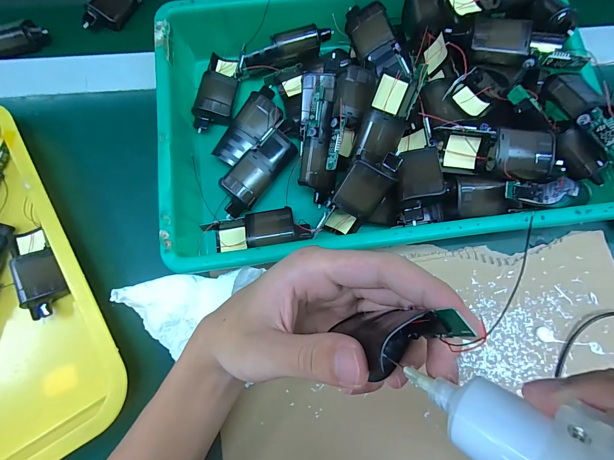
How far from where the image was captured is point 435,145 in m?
0.250

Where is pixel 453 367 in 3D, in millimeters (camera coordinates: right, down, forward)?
(57, 53, 120)

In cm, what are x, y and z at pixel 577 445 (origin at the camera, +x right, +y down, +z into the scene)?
(6.7, 5.3, 7.6)

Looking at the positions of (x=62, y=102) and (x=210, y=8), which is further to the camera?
(x=62, y=102)

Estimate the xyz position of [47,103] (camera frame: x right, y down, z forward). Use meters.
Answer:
(-0.281, -0.137, 0.333)

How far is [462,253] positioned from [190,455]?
0.269 metres

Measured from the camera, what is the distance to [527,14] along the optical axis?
27.2 cm

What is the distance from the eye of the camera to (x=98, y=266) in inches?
10.69

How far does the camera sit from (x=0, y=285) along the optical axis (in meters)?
0.285

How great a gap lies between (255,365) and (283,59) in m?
0.288

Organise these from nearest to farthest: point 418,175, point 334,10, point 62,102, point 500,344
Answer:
point 418,175
point 500,344
point 334,10
point 62,102

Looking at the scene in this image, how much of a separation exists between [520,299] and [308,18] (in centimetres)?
32.7

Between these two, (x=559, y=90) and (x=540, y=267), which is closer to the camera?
(x=559, y=90)

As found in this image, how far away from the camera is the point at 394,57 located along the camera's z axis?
26.9 cm

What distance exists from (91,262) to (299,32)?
28.8cm

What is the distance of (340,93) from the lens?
10.12 inches

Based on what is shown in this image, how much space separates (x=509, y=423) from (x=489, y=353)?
202 millimetres

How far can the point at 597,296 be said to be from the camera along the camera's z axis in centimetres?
27.4

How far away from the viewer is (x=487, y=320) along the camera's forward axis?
272mm

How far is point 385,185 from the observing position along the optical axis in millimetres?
241

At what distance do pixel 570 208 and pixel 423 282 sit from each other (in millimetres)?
191

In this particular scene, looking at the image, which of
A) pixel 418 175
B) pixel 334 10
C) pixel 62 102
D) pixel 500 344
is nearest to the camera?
pixel 418 175

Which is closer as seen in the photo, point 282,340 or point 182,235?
point 282,340
